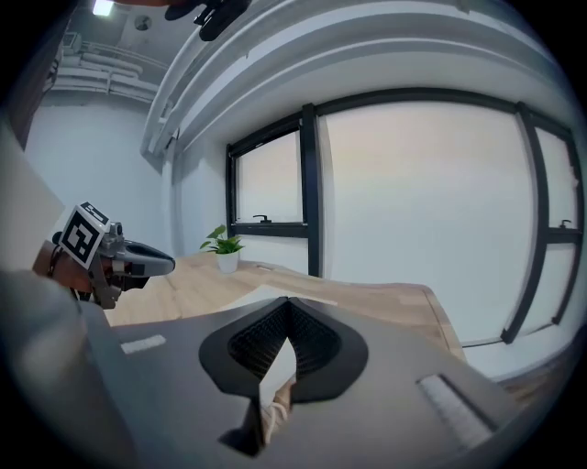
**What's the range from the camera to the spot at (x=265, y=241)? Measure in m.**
Estimated at 1.150 m.

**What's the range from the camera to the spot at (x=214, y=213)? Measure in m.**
Estimated at 1.195 m.

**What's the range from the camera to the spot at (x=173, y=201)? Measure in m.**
Estimated at 1.365 m.

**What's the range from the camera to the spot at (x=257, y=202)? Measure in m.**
Estimated at 1.175 m.

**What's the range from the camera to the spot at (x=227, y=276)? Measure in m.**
Estimated at 0.560 m.

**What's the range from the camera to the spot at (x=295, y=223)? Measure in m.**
Estimated at 0.965 m.

